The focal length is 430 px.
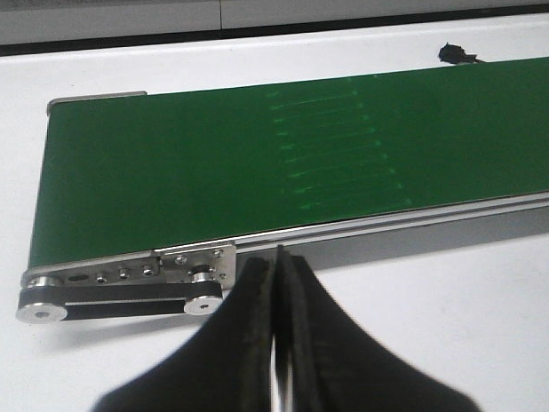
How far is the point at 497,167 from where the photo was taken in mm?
336

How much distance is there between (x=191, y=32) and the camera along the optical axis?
1.713ft

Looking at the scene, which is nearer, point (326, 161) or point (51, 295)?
point (51, 295)

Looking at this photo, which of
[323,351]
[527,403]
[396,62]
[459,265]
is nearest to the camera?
[323,351]

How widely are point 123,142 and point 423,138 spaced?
0.24 metres

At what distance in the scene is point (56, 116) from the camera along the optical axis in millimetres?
345

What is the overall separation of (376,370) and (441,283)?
31.3cm

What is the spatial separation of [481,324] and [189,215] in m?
0.23

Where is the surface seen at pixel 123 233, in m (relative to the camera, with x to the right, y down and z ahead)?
(-0.099, 0.018, 0.289)

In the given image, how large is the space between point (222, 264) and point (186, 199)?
2.06 inches

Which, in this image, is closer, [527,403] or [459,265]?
[527,403]

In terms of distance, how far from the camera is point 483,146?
0.35 meters

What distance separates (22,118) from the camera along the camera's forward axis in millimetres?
434

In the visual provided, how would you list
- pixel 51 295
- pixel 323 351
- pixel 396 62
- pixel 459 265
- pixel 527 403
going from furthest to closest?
pixel 396 62 > pixel 459 265 > pixel 527 403 > pixel 51 295 > pixel 323 351

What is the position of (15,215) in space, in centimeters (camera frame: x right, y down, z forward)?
(-21.8, 0.8, 37.0)

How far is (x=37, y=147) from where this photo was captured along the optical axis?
0.41 metres

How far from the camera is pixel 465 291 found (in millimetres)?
351

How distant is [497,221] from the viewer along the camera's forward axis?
0.36 m

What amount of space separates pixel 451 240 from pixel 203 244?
21.3 cm

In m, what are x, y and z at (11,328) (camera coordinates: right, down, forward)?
(-0.189, 0.088, 0.321)

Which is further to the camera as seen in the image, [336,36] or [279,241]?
[336,36]

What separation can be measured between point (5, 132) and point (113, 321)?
0.756 feet

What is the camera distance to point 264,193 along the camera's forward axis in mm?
314
